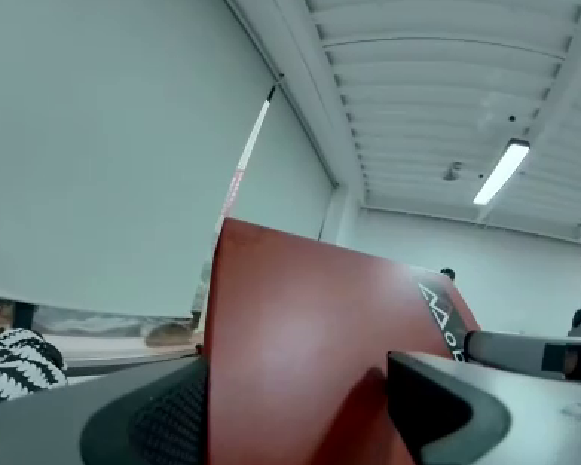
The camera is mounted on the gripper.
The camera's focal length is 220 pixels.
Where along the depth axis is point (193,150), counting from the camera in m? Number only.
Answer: 1.08
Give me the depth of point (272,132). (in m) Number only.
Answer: 1.64
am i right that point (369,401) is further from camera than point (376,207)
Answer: No
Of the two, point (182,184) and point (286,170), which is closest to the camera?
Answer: point (182,184)
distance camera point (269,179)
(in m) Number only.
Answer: 1.71
